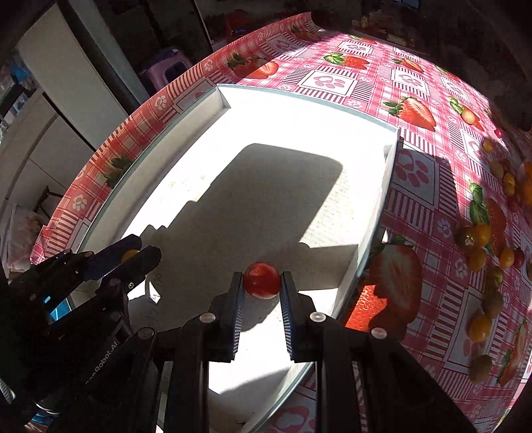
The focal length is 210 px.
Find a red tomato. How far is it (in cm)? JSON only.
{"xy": [261, 277], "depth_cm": 11.2}
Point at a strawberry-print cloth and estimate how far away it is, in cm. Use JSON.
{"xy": [424, 169], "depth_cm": 15.1}
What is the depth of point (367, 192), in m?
0.149
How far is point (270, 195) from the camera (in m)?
0.161
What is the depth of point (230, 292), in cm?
9.5
